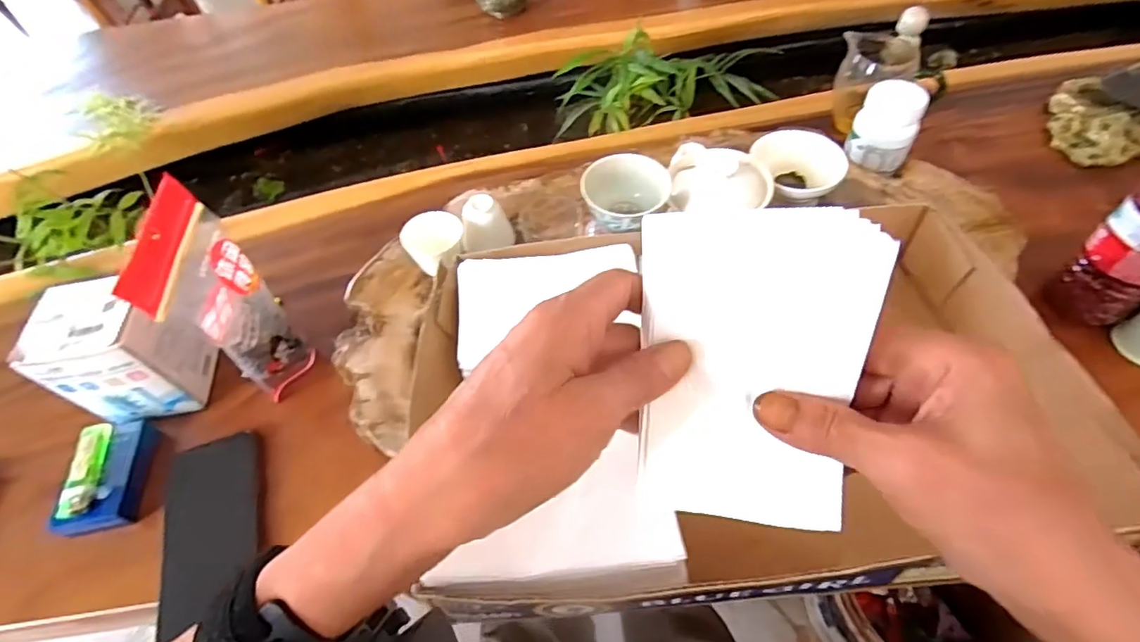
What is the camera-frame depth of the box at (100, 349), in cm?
49.5
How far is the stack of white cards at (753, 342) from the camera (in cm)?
24.4
